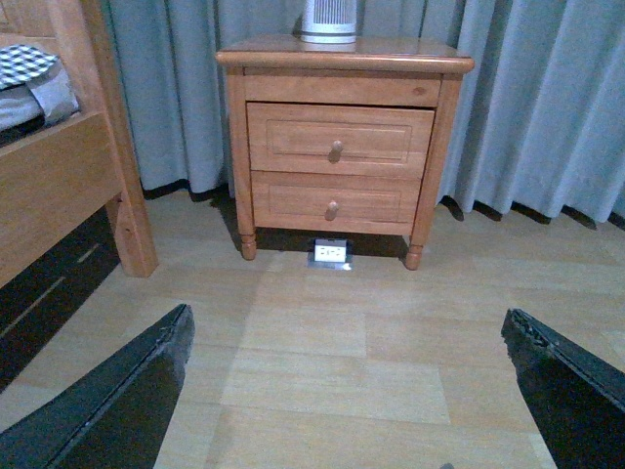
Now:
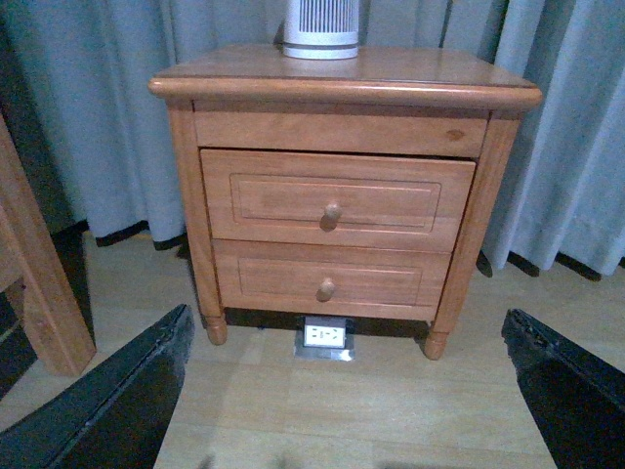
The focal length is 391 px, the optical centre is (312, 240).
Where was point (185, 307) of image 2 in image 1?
on the gripper
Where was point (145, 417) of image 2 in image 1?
on the gripper
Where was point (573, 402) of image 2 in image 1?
on the gripper
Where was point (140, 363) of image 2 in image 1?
on the gripper
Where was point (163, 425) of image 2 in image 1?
on the gripper
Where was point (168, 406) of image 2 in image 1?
on the gripper
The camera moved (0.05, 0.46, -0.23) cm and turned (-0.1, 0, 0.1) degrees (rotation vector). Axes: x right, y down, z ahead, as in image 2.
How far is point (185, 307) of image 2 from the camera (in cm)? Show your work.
Same point in image 1: it moves with the camera, so can't triangulate
Depth ~ 9.8 cm
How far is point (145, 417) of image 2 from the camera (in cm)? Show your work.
Same point in image 1: it moves with the camera, so can't triangulate
Depth ~ 7.9 cm
